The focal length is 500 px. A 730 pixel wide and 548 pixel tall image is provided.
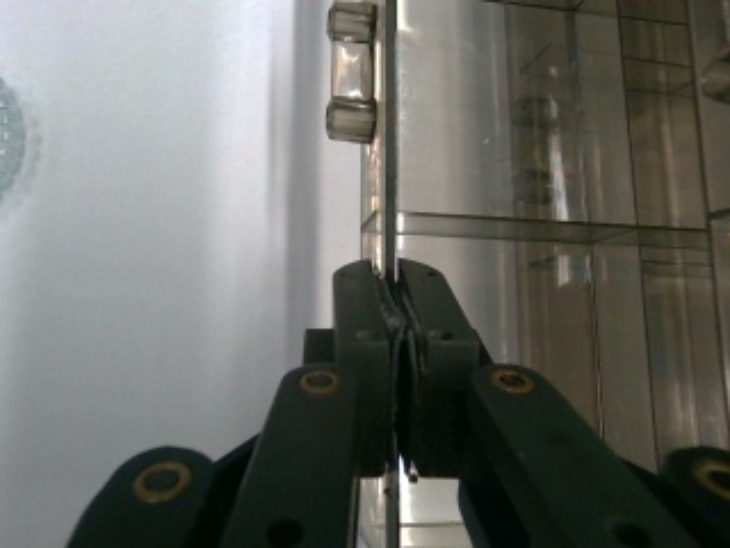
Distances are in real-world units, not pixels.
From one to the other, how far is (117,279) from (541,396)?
0.417 feet

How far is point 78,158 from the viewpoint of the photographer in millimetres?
148

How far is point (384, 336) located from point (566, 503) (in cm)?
3.5

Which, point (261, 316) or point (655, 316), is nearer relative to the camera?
point (261, 316)

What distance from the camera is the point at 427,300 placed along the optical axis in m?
0.09

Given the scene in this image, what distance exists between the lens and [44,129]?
14.7cm

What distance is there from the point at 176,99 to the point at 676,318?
7.58 inches

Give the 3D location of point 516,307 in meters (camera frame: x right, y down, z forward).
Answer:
(0.053, 0.012, 0.176)

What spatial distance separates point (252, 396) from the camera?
0.498 ft

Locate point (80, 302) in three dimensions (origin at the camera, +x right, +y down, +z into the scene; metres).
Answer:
(-0.085, 0.009, 0.144)

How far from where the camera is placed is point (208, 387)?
14.9 centimetres

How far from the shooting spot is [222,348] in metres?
0.15

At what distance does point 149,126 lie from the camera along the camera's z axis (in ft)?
0.51

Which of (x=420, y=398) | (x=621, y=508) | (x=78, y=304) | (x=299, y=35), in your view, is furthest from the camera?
(x=299, y=35)

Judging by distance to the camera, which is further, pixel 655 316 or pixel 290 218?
pixel 655 316

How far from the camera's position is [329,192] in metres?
0.17

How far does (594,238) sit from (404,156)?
76 millimetres
